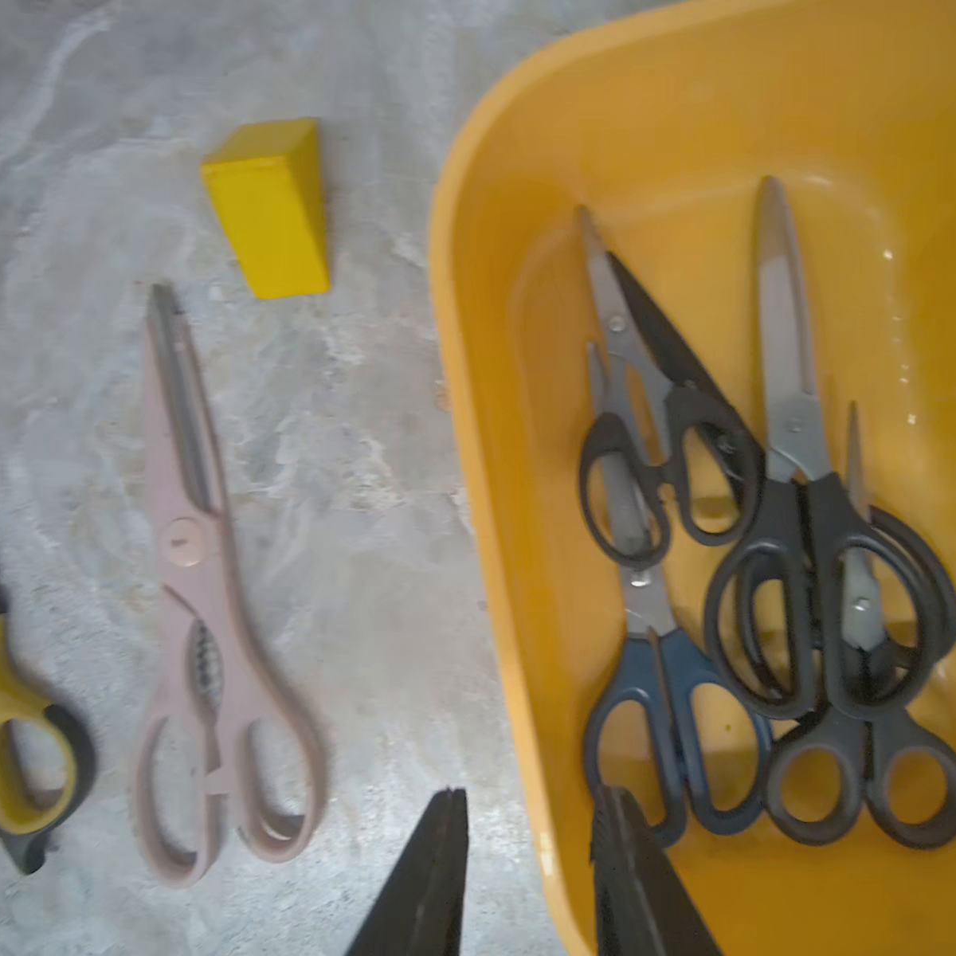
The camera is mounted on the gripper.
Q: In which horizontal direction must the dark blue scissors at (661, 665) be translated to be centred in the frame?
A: left
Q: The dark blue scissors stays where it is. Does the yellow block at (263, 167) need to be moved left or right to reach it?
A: right
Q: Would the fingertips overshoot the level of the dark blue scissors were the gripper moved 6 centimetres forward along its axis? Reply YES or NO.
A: NO
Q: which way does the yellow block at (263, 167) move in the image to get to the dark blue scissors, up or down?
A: down
